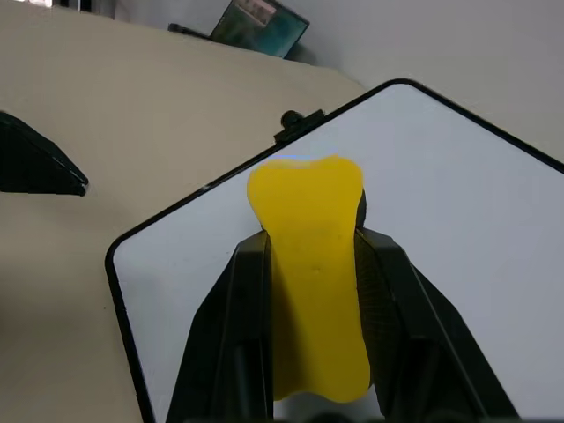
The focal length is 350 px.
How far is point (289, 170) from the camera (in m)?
0.106
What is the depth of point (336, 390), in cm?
8.6
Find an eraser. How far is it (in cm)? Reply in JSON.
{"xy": [311, 264], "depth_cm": 9.4}
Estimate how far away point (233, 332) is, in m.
0.063
